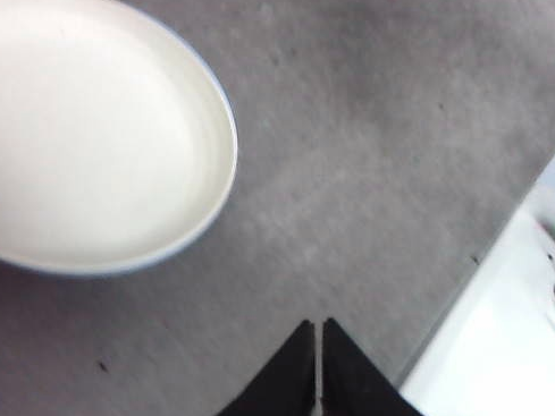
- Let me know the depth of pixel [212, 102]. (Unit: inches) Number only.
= 14.6
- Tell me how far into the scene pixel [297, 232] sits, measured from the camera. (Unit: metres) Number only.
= 0.398
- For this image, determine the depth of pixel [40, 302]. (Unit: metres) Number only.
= 0.312
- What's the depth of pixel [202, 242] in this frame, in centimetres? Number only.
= 36.7
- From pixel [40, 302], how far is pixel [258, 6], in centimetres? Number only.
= 30.9
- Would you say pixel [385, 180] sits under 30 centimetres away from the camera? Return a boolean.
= False
